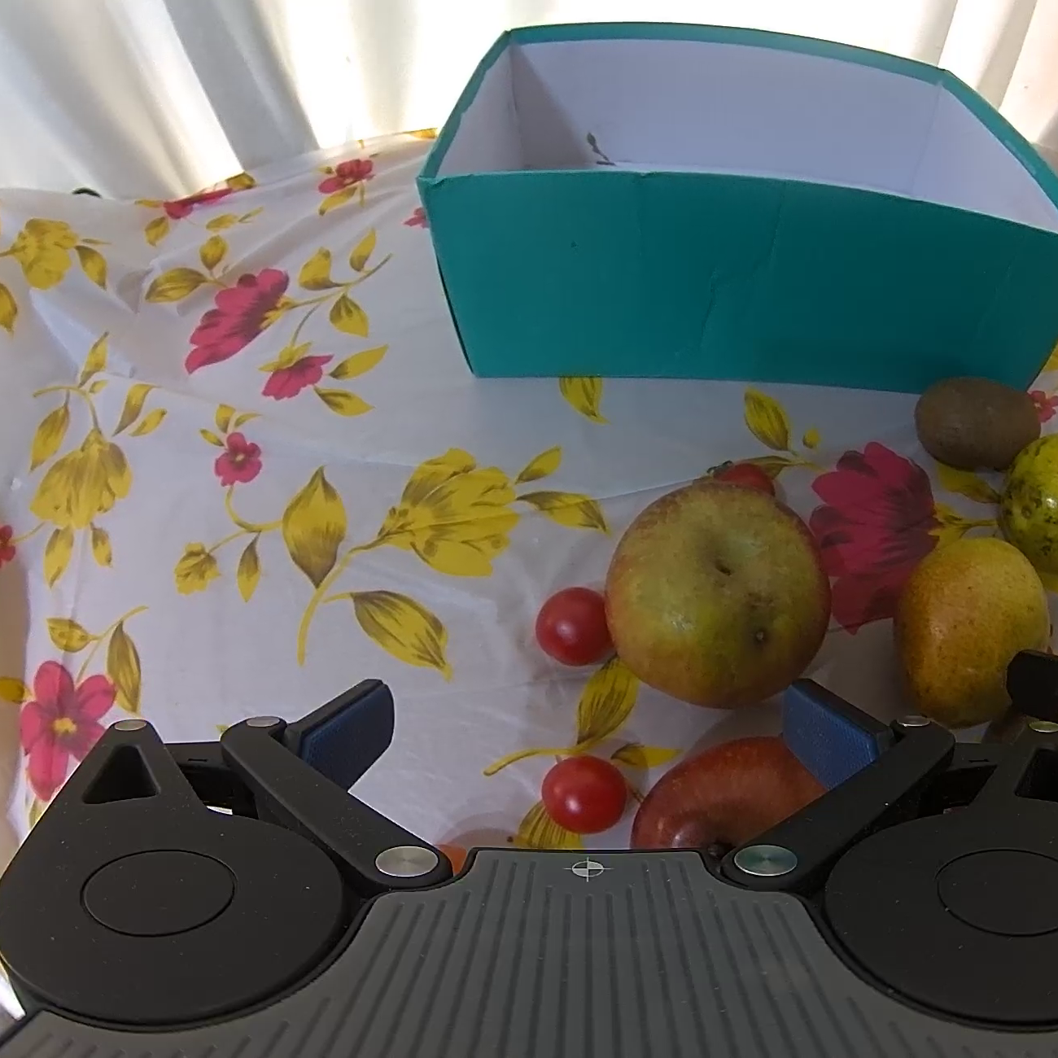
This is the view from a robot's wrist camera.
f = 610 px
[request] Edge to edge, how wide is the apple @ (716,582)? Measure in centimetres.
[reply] 6.7
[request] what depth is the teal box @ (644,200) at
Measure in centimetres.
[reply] 18.1
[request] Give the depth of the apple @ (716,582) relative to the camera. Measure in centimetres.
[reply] 16.5
